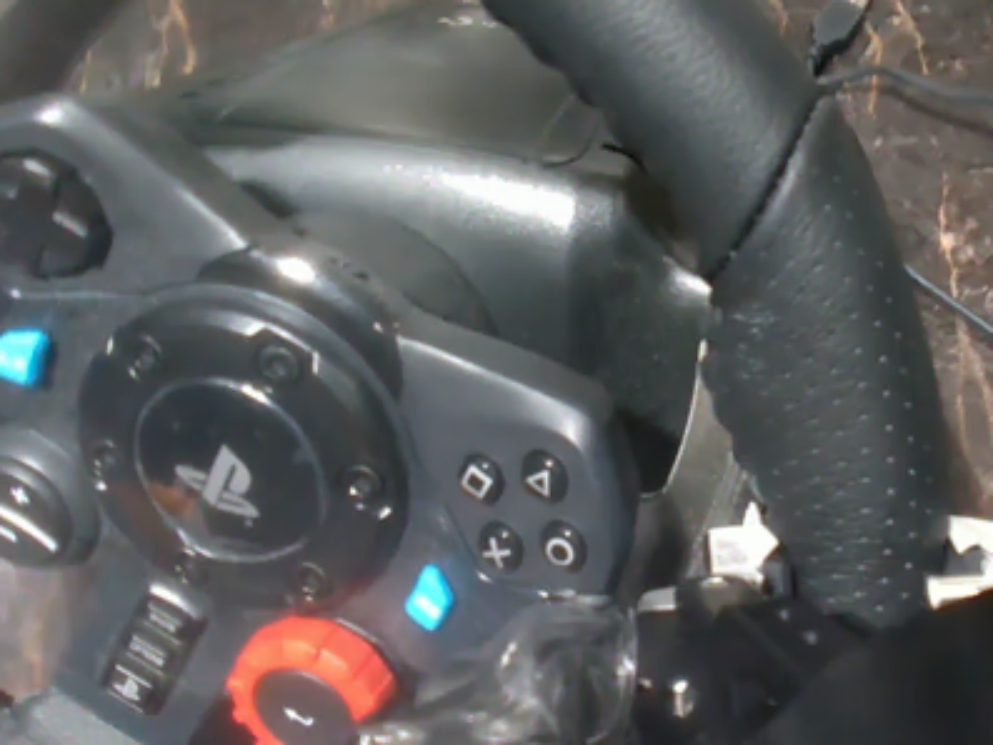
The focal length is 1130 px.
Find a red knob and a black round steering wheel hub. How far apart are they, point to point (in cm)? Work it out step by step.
Red knob: pixel (311, 666), depth ≈ 21.7 cm
Black round steering wheel hub: pixel (238, 416), depth ≈ 20.2 cm
Gap in the image plane ≈ 5.0 cm
Depth gap = 21.7 − 20.2 = 1.5 cm
Total distance = √(gap in the image plane² + depth gap²) = √(5.0² + 1.5²) = 5.2 cm
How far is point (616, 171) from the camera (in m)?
0.261
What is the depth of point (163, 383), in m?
0.203
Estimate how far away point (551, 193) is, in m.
0.257
